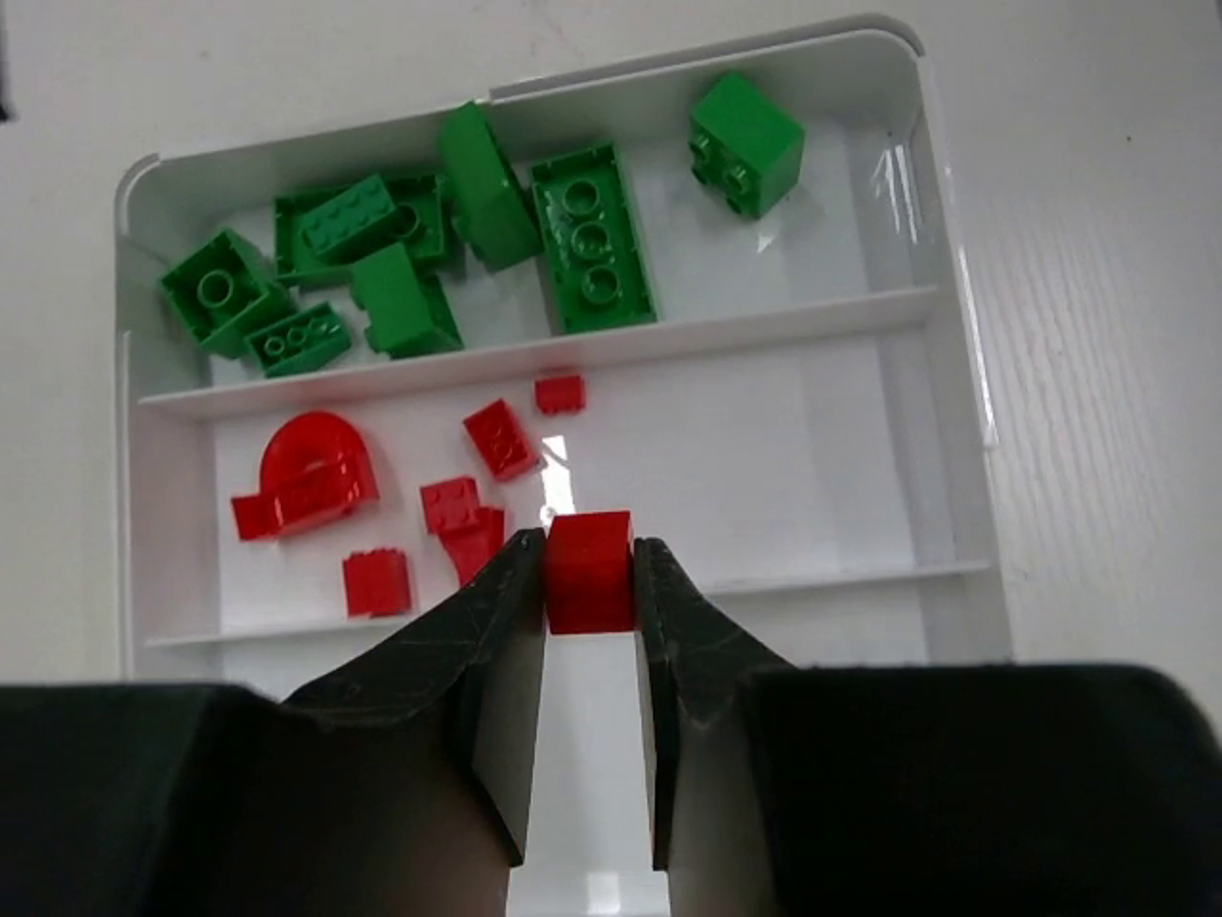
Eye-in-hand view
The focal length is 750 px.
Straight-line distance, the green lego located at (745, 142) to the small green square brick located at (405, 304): 0.117 meters.
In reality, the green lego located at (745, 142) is 0.042 meters wide.
